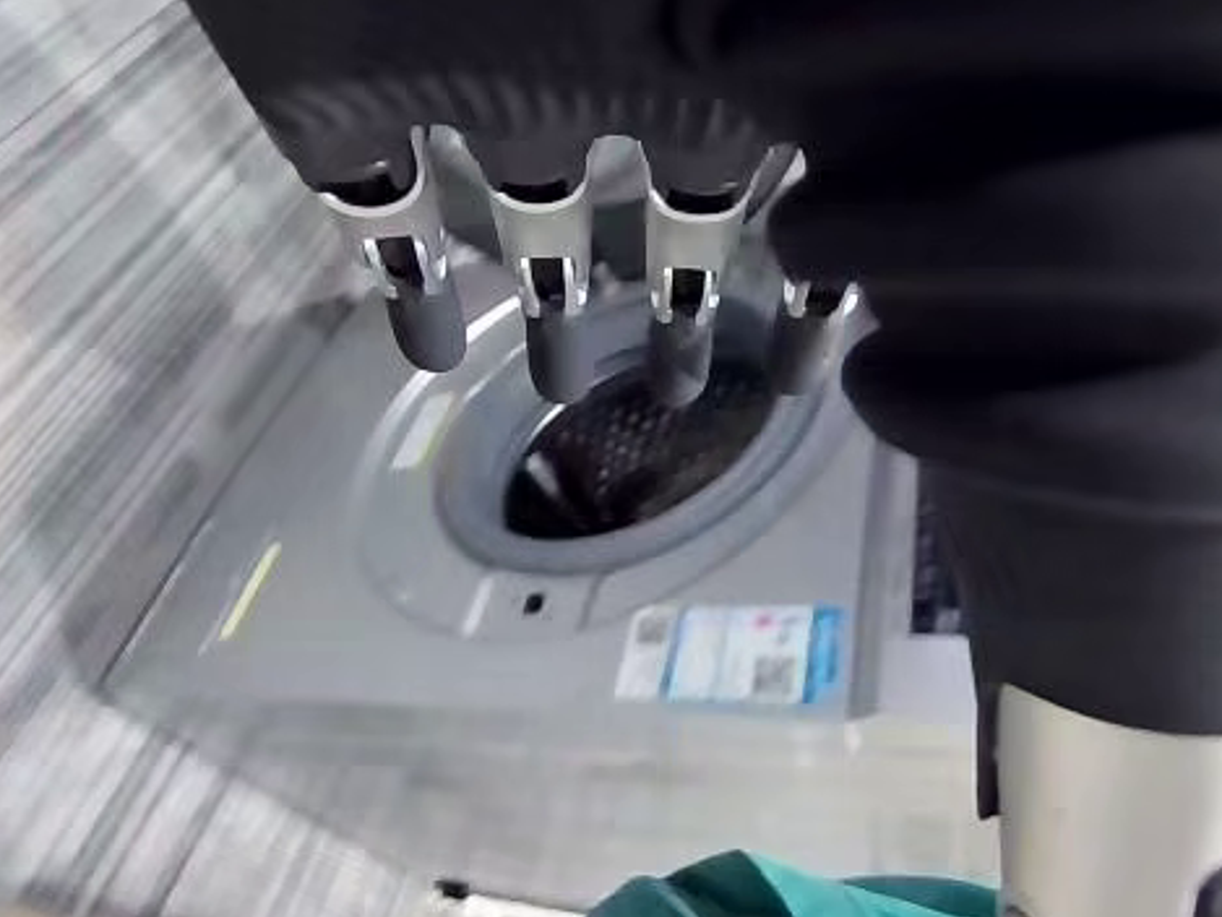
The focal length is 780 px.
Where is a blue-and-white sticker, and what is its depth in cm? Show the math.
Location: (702, 655)
Opposite edges: (729, 608), (729, 702)
Span in the image = 702 - 608 = 94 px
Actual span ≈ 5.6 cm
Distance = focal length · actual span / span in the image = 780 · 5.6 / 94 = 46.5 cm
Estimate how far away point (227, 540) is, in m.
0.73
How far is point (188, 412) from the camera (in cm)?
75.5
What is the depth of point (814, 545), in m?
0.47
